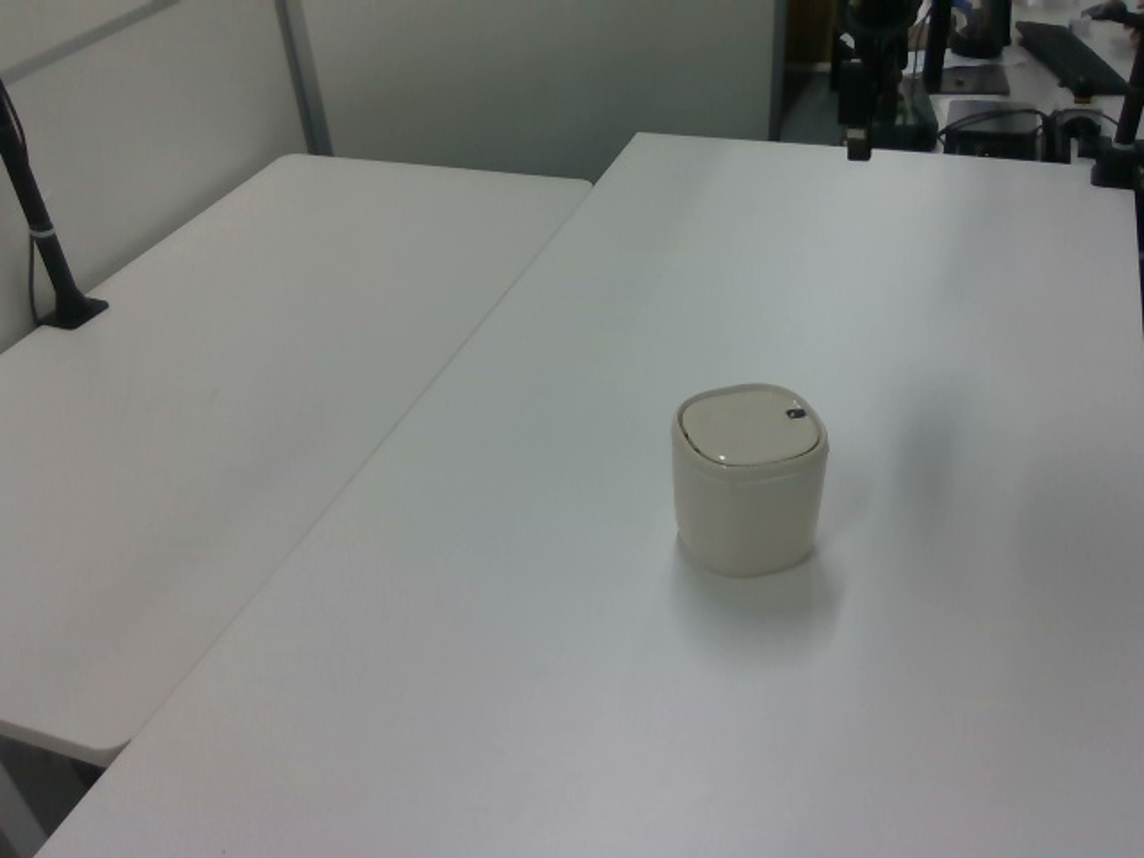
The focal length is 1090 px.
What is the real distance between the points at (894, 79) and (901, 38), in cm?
3.9
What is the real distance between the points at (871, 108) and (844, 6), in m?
0.09
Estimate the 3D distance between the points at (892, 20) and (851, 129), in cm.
10.1
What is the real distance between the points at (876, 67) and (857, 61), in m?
0.03
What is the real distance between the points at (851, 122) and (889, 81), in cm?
11.9
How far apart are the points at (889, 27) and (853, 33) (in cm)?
3.2
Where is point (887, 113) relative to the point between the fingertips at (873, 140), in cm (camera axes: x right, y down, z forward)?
2.1, -3.3, 2.2
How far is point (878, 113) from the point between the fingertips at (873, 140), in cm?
4.5
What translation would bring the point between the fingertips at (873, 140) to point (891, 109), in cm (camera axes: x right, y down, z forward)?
2.3, -3.6, 1.8
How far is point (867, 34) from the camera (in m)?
0.99
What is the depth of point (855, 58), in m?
1.00
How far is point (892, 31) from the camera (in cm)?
98.7
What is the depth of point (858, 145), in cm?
103.9
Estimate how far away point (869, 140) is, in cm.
103.8
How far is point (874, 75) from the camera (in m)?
1.02
